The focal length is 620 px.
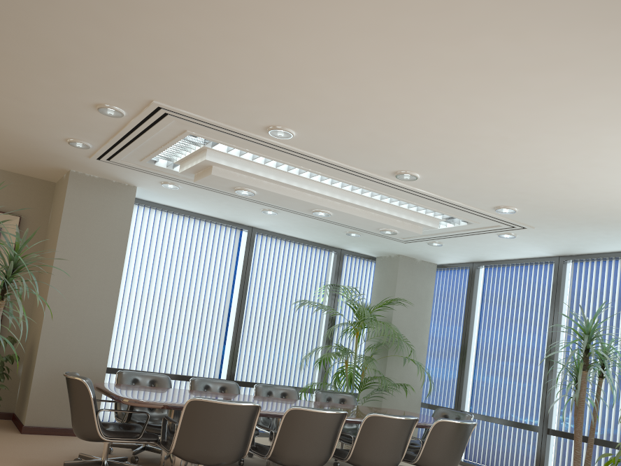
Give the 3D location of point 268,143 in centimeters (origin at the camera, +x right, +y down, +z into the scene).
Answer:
(-36, -76, 534)

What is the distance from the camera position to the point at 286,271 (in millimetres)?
9543

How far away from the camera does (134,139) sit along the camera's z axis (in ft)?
18.9

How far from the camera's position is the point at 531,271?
28.8 feet

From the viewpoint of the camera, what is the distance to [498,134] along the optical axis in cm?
453

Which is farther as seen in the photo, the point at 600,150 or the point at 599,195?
the point at 599,195

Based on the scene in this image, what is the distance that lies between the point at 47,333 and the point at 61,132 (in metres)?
2.40

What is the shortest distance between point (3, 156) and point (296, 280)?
4.43 m

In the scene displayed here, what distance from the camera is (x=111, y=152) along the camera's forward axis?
6.23m

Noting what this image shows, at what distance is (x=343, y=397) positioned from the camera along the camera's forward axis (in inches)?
316

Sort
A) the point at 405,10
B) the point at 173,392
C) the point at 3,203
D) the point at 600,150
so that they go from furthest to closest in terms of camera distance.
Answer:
the point at 3,203 > the point at 173,392 > the point at 600,150 > the point at 405,10

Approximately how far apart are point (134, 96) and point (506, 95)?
2.67 meters

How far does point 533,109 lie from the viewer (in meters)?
4.05

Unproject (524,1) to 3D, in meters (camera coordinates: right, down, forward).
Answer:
(0.98, -1.06, 2.96)

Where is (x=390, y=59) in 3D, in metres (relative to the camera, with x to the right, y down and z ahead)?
(0.46, -0.99, 3.66)

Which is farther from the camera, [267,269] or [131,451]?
[267,269]

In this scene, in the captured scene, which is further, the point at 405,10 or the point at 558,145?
the point at 558,145

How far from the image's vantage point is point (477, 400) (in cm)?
903

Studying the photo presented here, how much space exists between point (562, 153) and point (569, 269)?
4019 millimetres

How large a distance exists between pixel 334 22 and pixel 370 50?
1.05 ft

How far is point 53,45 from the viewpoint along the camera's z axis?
406cm

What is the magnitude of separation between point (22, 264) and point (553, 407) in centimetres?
683

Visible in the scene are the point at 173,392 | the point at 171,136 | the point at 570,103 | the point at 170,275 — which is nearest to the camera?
the point at 570,103
